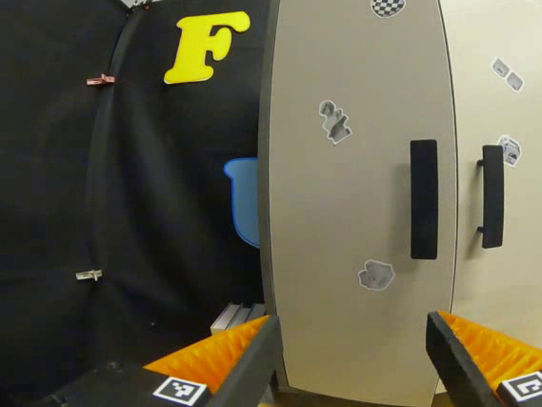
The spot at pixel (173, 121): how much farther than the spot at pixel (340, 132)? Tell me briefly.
I'd say 25.8 inches.
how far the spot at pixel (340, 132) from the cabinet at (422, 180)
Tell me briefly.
Approximately 4.7 inches.
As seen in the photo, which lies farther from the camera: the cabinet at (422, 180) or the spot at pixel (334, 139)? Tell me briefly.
The spot at pixel (334, 139) is more distant.
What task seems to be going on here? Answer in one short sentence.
The gripper seems to be opening or closing a beige door.
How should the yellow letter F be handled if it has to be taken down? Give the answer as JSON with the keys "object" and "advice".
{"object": "yellow letter F", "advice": "Grip it lightly by its edge and pull it away slowly so it doesn't bend or tear."}
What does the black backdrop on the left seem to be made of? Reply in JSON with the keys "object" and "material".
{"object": "black backdrop", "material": "fabric"}
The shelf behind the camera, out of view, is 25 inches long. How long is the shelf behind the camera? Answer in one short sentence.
The shelf behind the camera is 25 inches long.
